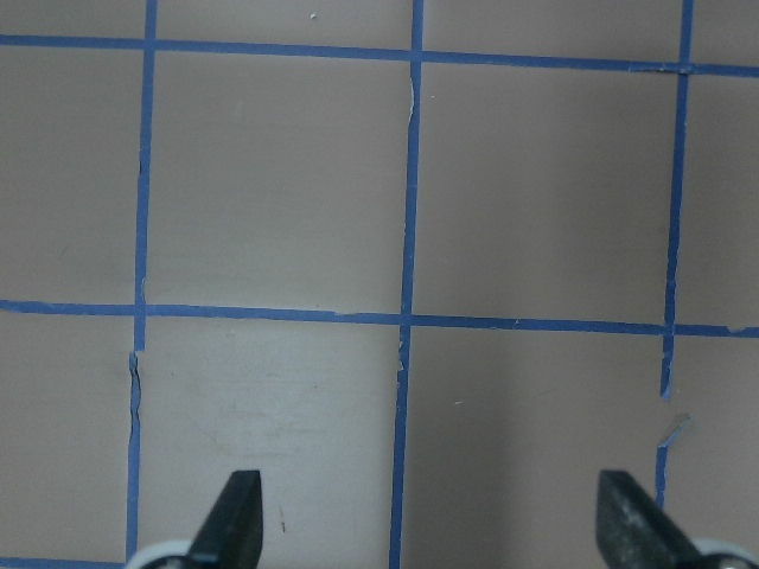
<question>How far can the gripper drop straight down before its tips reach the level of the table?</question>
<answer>roughly 34.2 cm</answer>
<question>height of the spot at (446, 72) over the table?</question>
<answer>roughly 0.0 cm</answer>
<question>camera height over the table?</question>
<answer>roughly 50.1 cm</answer>
